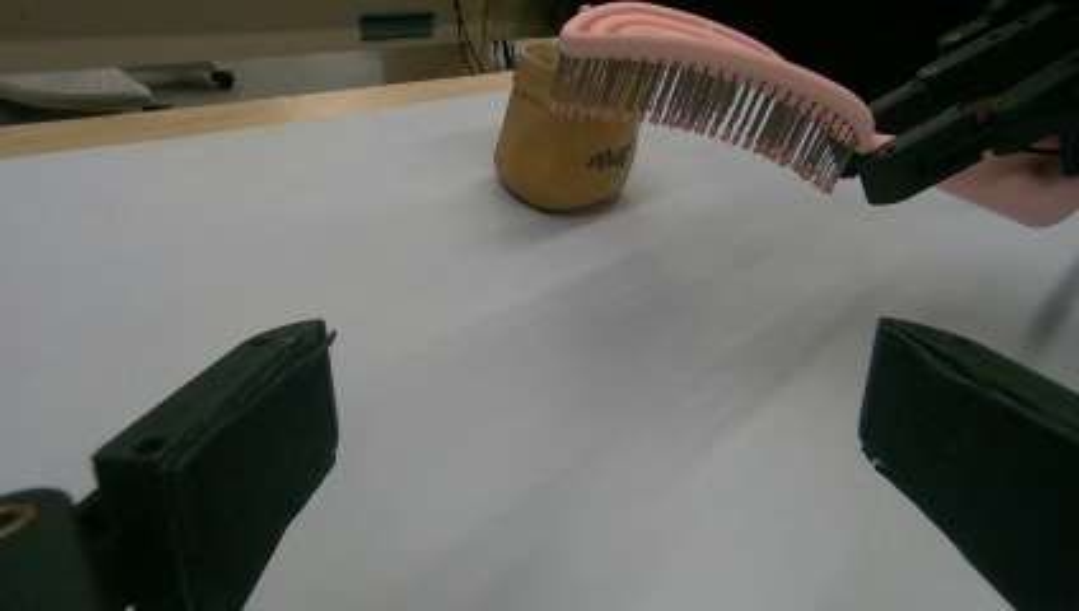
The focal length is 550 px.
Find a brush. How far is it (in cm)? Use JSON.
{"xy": [660, 67], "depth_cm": 17.7}
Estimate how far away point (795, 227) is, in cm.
35.2
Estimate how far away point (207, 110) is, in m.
0.41
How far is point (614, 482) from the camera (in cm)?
18.6
